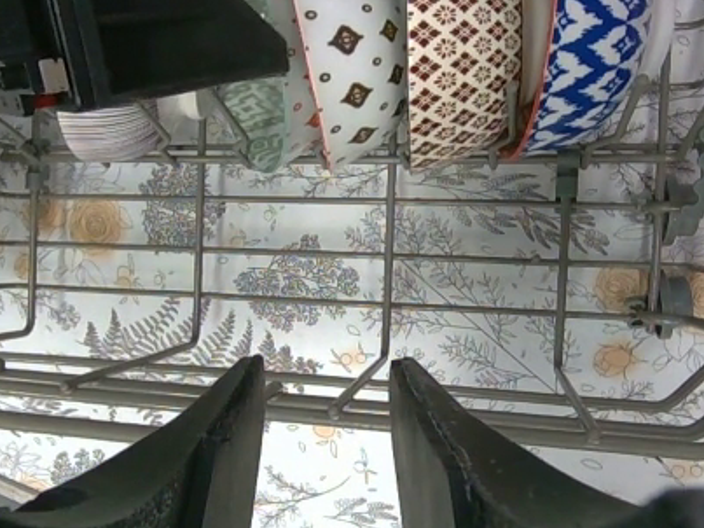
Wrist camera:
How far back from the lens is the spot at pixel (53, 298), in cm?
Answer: The distance between the lens and the spot at pixel (53, 298) is 44.2 cm.
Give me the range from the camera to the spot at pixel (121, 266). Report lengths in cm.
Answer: The camera sees the spot at pixel (121, 266) at a depth of 43.2 cm.
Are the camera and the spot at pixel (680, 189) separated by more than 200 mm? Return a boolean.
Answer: True
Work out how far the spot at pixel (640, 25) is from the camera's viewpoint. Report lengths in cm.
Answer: Along the camera's viewing axis, the spot at pixel (640, 25) is 25.1 cm out.
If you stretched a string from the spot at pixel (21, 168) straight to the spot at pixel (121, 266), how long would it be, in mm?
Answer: The real-world distance between the spot at pixel (21, 168) and the spot at pixel (121, 266) is approximately 98 mm.
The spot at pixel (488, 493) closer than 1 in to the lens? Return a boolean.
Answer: False
